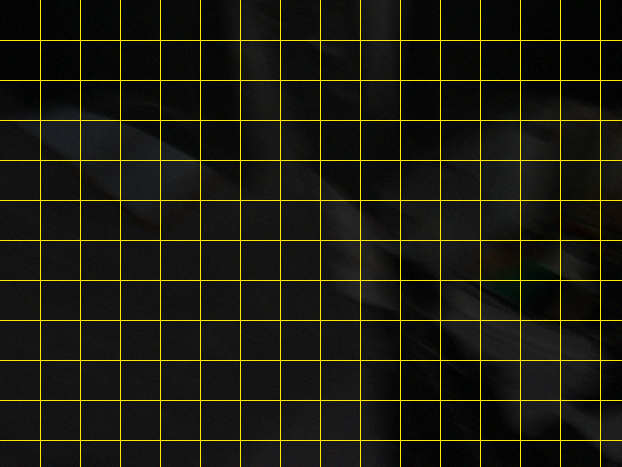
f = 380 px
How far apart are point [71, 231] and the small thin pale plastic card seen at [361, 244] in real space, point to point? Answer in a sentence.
My estimate is 26.3 centimeters.
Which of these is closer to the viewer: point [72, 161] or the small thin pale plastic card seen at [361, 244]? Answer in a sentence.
Pretty sure it's the small thin pale plastic card seen at [361, 244].
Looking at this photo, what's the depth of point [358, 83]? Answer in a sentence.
The camera is 43.1 centimeters from point [358, 83].
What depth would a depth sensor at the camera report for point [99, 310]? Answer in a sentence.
I'd estimate 36.6 centimeters.
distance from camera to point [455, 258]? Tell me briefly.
Depth: 82.1 centimeters.
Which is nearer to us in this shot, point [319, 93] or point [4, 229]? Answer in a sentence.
It's point [4, 229].
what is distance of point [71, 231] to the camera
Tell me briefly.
Close to 31.7 centimeters.
